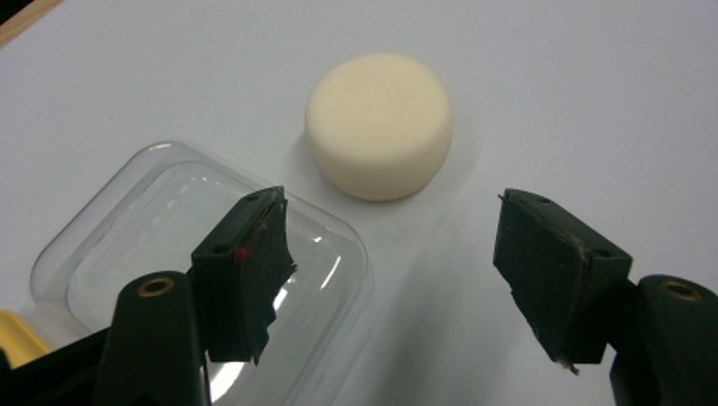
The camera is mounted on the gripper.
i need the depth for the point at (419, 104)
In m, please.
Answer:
0.151 m
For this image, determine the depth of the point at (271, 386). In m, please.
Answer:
0.142 m
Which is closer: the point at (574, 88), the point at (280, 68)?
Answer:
the point at (574, 88)
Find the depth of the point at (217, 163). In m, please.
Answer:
0.196 m
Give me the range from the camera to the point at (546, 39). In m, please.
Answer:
0.207 m
